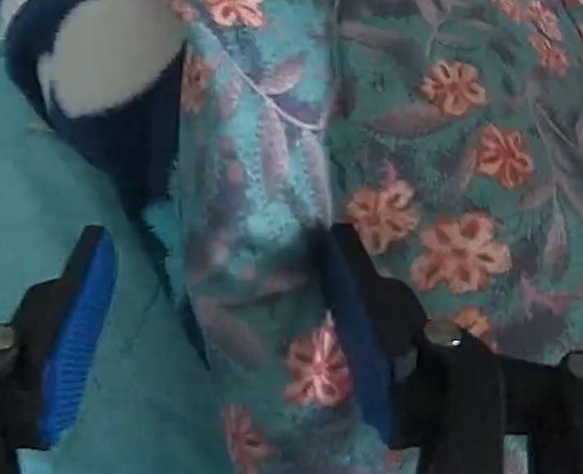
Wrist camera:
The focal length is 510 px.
Tell me the distance from the viewpoint to pixel <381, 313>. I need it in metres. Round it. Leave out the unit.
0.09
Distance, pixel <28, 266> to pixel <461, 174>? I need it in metres. Round it. Leave out the unit.
0.15
Taking 0.094 metres as the threshold, is pixel <28, 266> beyond it from the camera?
Yes
Which is nearer to the camera, would you say: pixel <146, 296> or pixel <202, 165>?
pixel <202, 165>
Depth to pixel <561, 235>, please. I need it in metres. Round it. Leave out the unit.
0.12
Does pixel <193, 354> fall at a range of less than 0.23 metres from the camera?
Yes
Compute the depth of pixel <461, 174> in camera coordinates. I need it in metres. Round it. Leave out the unit.
0.12
